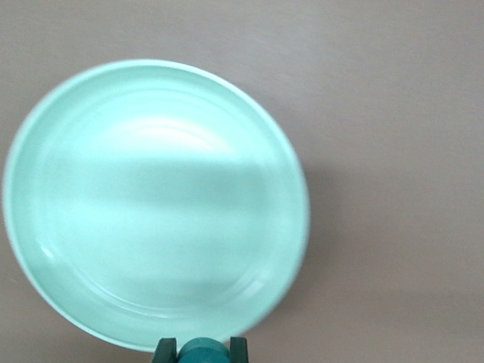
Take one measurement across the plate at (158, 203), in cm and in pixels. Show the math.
Real size ~ 19.7 cm
Edges: (5, 224), (305, 182)
Apparent size = sqrt((305 - 5)**2 + (224 - 182)**2) = 303 px
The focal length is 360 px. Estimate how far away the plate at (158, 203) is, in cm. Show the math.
Distance from the camera = focal length * real size / apparent size = 360 * 19.7 / 303 = 23.4 cm
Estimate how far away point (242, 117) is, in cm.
22.5
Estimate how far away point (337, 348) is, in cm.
28.6
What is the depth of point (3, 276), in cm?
27.1
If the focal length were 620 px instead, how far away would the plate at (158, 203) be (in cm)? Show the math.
Distance from the camera = focal length * real size / apparent size = 620 * 19.7 / 303 = 40.3 cm
